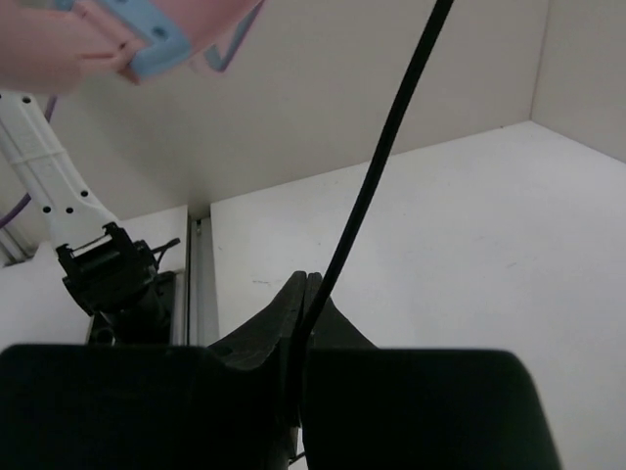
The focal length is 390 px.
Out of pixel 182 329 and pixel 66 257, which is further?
pixel 182 329

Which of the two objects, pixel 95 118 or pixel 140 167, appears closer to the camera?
pixel 95 118

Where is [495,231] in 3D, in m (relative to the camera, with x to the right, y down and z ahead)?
(0.249, -0.001, 0.548)

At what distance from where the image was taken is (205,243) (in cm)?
64.9

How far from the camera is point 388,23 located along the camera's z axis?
64.9cm

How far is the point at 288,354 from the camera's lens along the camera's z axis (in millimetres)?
74

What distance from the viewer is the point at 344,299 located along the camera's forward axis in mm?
486

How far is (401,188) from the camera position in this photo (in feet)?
2.23

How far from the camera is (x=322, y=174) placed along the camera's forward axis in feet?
2.50

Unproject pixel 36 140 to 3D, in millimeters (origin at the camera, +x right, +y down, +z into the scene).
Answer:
(-275, -88, 366)

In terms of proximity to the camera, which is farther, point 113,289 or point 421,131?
point 421,131

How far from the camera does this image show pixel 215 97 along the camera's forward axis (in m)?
0.63

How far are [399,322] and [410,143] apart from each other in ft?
1.49

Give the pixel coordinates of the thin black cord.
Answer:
(381, 147)

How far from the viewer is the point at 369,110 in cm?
72.4

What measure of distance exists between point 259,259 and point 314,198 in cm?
17.7

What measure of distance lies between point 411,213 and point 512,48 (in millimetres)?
415

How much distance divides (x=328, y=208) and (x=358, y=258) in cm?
14.8
